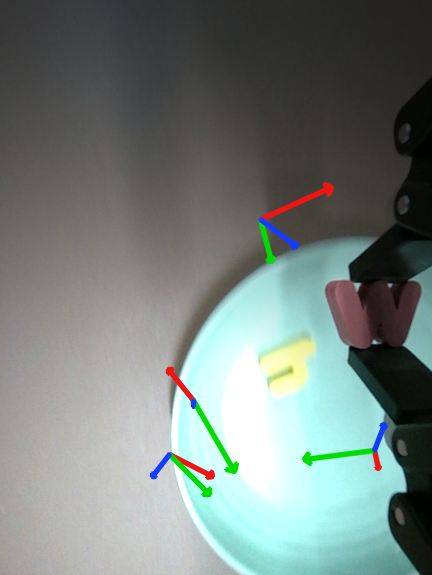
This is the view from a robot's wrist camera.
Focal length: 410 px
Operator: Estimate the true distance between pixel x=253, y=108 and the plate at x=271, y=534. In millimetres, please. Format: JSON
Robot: {"estimate_mm": 244}
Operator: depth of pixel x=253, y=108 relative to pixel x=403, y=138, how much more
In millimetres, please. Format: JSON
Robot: {"estimate_mm": 127}
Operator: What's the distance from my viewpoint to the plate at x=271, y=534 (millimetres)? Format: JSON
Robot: {"estimate_mm": 234}
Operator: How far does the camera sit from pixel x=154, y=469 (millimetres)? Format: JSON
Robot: {"estimate_mm": 235}
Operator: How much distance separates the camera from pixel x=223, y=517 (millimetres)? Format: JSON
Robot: {"estimate_mm": 226}
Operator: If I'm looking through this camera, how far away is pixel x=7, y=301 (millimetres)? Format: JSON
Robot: {"estimate_mm": 221}
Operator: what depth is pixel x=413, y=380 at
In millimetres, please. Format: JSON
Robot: {"estimate_mm": 109}
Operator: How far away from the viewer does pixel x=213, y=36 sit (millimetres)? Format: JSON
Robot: {"estimate_mm": 226}
